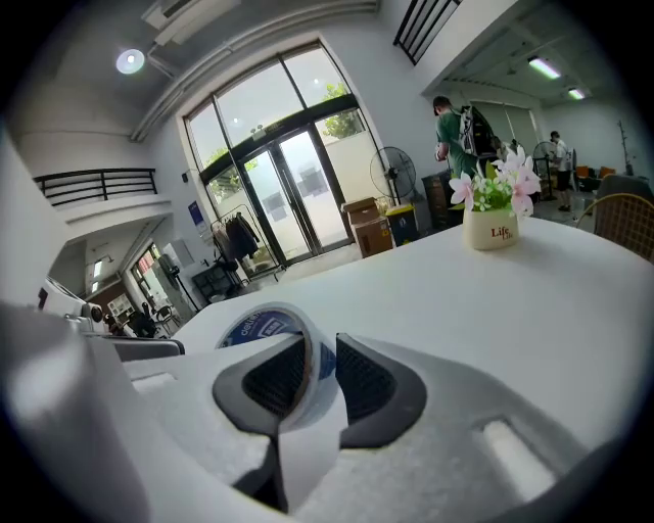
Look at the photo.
Work out how far point (229,249) is from the camera's viewpoint. Roughly is fine.
2.6 m
Work out how far point (277,136) is from the camera's viewpoint. Roughly is fine.
2.3 m
Work out how far point (389,181) is from the camera's viewpoint. Roughly is fine.
2.4 m
Work out how far point (434,187) is from the camera's viewpoint. Roughly is fine.
1.8 m
Work out how far point (252,145) is from the camera's viewpoint. Roughly is fine.
2.4 m
Work out how far point (290,162) is from the camera's viewpoint. Roughly is fine.
2.5 m
I want to know how far point (277,136) is from point (229,249). Roughly is fine.
2.3 m
At what distance from the camera does point (280,122) appear? Roughly is fine.
2.2 m
